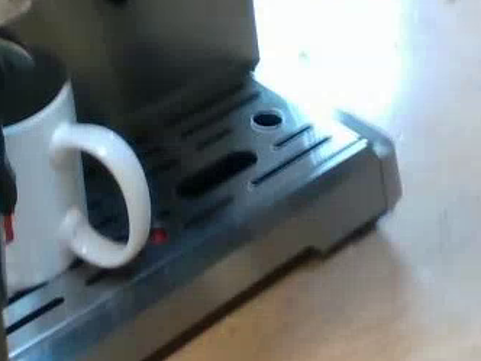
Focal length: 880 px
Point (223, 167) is 0.055 meters above the table.
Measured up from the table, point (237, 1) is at 0.105 meters.
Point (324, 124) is 0.058 meters above the table.
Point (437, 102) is 0.000 meters above the table.
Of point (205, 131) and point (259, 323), point (259, 323) is lower.
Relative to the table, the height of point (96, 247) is 0.077 meters.
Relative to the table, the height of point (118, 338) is 0.046 meters.
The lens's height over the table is 0.372 meters.
